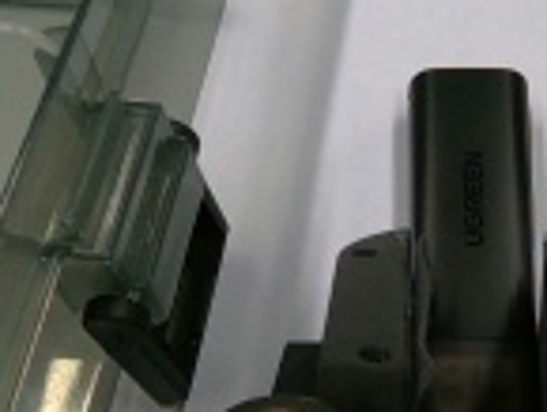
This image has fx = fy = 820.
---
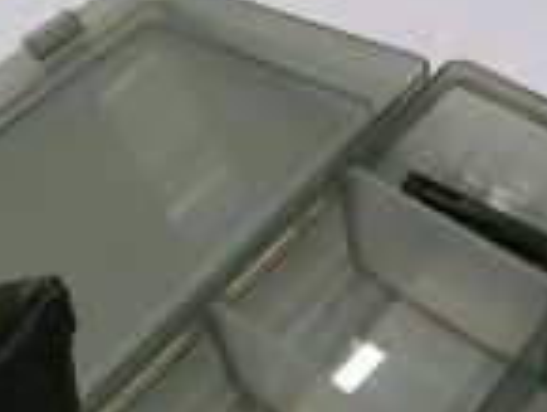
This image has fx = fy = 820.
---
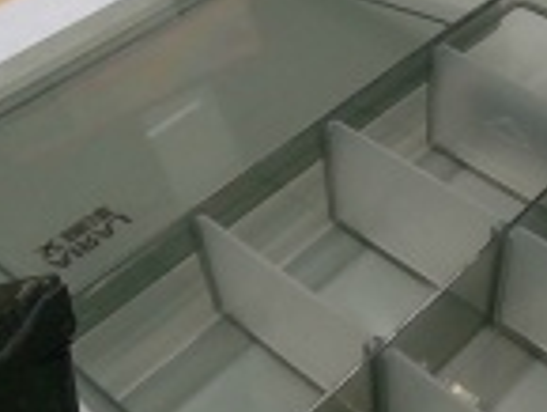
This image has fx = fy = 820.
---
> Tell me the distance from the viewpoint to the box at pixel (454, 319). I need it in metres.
0.207
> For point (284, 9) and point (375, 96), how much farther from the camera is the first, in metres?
0.095
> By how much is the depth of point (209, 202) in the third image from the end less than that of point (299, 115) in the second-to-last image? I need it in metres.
0.154
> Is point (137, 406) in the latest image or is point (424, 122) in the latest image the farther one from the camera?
point (424, 122) in the latest image
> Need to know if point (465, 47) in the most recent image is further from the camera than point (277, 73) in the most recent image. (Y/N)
N
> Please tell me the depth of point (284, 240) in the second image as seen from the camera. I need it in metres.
0.200
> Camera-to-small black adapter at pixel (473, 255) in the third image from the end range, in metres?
0.102
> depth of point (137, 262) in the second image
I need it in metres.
0.245
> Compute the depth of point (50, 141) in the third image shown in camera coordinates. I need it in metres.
0.303
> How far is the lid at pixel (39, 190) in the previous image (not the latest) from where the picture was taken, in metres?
0.267
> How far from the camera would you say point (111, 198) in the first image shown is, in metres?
0.091
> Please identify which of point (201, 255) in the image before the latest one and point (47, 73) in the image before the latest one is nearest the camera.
point (201, 255) in the image before the latest one
